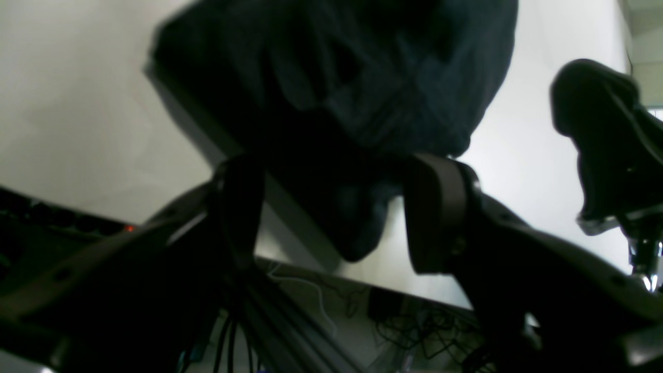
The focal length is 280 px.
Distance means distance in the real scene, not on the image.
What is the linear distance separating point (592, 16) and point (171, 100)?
1.809 feet

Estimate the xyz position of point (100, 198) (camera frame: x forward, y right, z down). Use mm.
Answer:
(112, -95, 4)

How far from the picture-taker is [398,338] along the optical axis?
123.1 cm

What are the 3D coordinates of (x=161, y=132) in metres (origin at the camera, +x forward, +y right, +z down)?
(0.121, -0.076, -0.024)

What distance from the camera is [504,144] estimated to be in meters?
0.276

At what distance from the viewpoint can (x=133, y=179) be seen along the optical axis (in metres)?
0.118

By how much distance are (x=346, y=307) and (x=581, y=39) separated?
1019mm

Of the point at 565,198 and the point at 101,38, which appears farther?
the point at 565,198

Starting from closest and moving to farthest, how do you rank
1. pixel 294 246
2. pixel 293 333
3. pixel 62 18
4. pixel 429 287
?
1. pixel 62 18
2. pixel 294 246
3. pixel 429 287
4. pixel 293 333

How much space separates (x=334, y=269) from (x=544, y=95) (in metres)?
0.323

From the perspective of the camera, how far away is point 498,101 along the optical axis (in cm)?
26.8

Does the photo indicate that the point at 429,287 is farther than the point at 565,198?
No

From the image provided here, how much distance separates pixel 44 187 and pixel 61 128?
0.023 m

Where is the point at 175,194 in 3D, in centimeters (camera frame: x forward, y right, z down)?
(12.7, -7.3, 0.2)

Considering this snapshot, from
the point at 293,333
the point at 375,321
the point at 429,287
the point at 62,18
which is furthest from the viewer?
the point at 375,321

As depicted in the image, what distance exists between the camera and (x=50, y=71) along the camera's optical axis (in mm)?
101

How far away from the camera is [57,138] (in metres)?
0.104

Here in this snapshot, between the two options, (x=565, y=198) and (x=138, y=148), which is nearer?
(x=138, y=148)

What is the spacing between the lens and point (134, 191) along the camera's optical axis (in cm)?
11.8

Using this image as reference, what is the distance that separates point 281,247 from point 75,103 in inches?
4.27

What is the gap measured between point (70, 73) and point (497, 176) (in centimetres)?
30.7

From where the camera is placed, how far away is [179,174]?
127mm

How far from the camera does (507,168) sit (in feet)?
0.926
